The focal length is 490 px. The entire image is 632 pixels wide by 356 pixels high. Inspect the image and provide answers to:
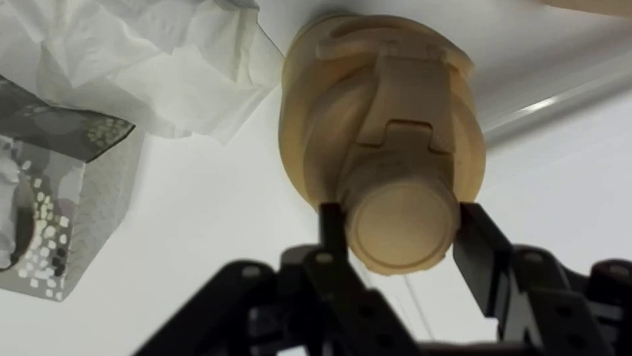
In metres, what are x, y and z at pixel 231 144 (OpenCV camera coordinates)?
(-0.071, -0.028, 0.410)

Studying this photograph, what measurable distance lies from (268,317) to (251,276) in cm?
1.0

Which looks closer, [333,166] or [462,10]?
[333,166]

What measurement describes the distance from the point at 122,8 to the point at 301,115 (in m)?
0.198

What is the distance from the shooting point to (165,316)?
479 millimetres

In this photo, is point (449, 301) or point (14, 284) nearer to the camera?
point (14, 284)

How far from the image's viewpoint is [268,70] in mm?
386

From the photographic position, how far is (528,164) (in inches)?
12.61

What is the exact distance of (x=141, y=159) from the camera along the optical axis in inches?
16.23

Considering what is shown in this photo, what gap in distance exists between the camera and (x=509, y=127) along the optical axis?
32.3cm

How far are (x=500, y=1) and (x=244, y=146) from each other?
0.229m

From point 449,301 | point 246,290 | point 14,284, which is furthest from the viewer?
point 449,301

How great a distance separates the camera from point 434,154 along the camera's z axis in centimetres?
16.3

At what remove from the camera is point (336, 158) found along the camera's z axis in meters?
0.174

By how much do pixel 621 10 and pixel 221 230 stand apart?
338mm

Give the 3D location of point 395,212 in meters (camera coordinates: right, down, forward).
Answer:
(0.025, 0.011, 0.154)

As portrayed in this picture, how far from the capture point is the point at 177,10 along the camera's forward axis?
1.051ft

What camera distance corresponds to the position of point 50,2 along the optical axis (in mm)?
332

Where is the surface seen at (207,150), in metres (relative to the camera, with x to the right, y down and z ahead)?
(-0.092, -0.024, 0.410)

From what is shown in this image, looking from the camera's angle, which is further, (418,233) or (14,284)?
(14,284)

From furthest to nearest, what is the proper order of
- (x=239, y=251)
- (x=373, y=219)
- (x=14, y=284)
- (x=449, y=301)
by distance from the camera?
(x=239, y=251) → (x=449, y=301) → (x=14, y=284) → (x=373, y=219)

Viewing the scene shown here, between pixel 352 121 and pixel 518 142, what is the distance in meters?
0.189

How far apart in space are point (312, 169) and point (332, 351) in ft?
0.287
